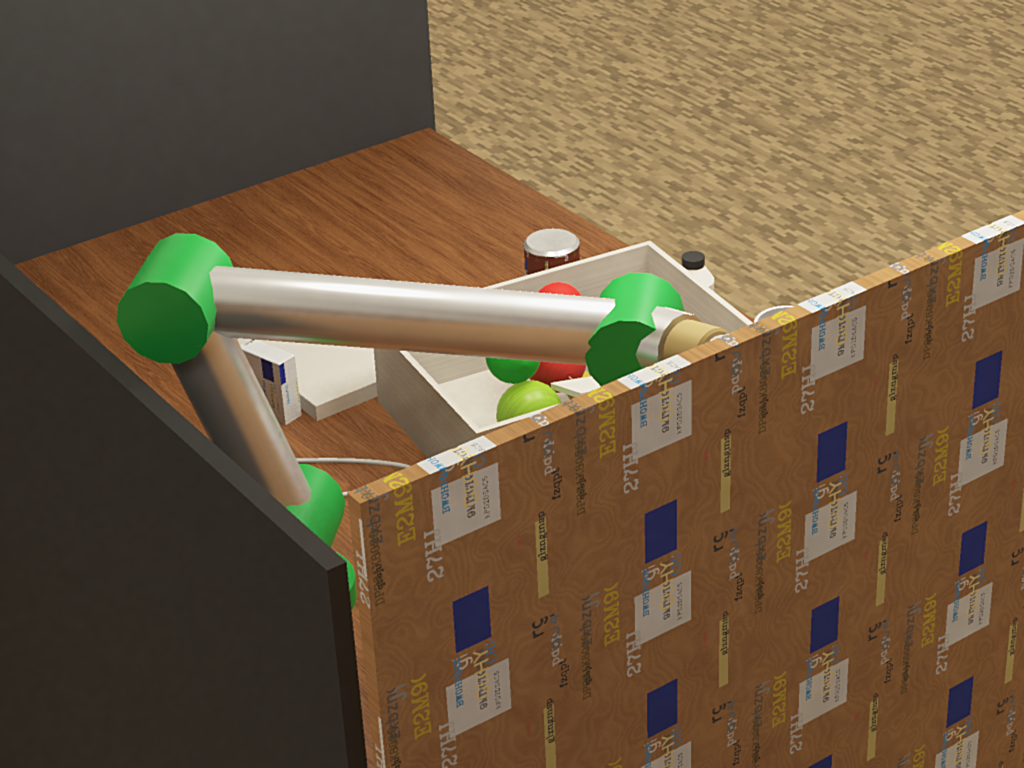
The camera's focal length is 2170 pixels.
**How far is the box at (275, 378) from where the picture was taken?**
2.69 metres

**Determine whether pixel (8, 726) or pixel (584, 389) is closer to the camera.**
pixel (584, 389)

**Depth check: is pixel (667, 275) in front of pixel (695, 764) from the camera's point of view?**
no

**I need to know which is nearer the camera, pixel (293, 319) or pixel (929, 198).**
pixel (293, 319)

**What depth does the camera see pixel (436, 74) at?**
5.35 metres

